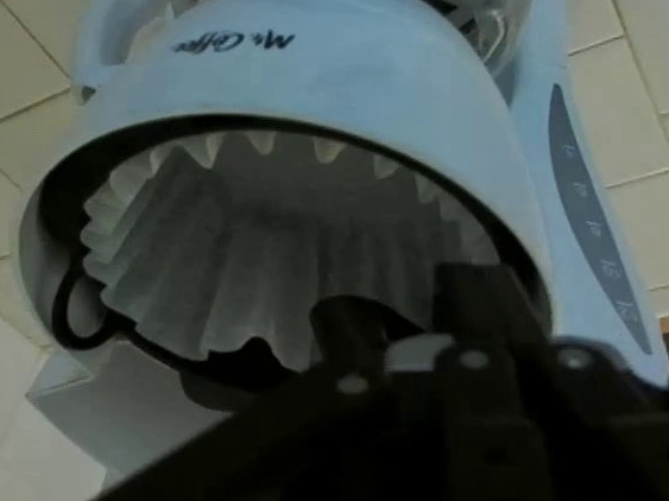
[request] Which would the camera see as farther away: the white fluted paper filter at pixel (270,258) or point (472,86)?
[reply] The white fluted paper filter at pixel (270,258) is further away.
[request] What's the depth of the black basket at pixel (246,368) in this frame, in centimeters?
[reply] It's roughly 29.3 centimetres from the lens.
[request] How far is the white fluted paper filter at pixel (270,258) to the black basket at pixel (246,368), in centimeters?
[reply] 3.8 centimetres
